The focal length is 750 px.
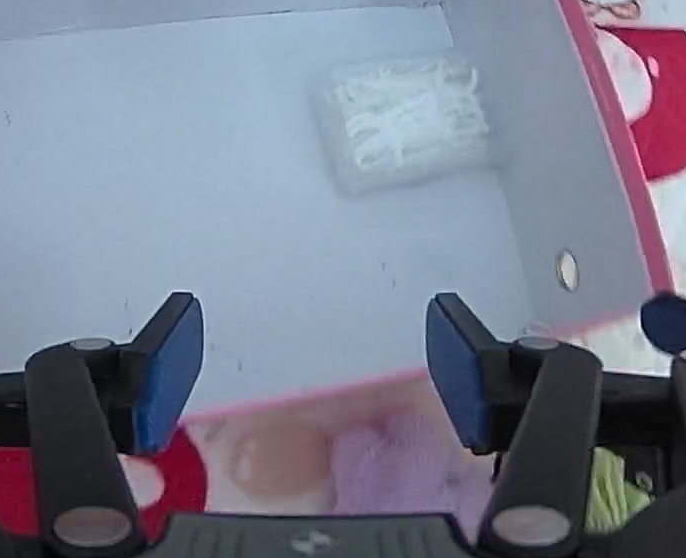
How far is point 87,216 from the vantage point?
1.085ft

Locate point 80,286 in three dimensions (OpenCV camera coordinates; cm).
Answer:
(-11.8, 0.6, 32.4)

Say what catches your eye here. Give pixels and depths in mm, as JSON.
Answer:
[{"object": "pink box", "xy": [589, 78], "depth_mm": 297}]

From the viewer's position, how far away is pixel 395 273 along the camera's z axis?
36.0 cm

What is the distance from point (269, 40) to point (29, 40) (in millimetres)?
126

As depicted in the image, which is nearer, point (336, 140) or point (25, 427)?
point (25, 427)

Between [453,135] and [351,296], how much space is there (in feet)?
0.30

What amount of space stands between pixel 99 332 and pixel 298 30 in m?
0.19

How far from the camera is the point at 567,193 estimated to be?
0.33 m

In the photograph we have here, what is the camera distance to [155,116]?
0.35 meters

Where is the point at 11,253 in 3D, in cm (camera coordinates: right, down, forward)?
(-15.1, -0.7, 31.8)

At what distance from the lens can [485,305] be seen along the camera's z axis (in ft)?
1.21

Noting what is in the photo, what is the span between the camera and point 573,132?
0.32 meters

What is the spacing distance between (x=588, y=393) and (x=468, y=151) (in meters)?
0.29

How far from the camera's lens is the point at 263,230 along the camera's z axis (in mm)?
349

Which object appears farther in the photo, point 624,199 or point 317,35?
point 317,35

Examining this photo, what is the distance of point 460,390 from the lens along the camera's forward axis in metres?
0.12

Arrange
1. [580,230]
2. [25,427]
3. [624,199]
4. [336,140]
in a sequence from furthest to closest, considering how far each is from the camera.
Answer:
[336,140]
[580,230]
[624,199]
[25,427]
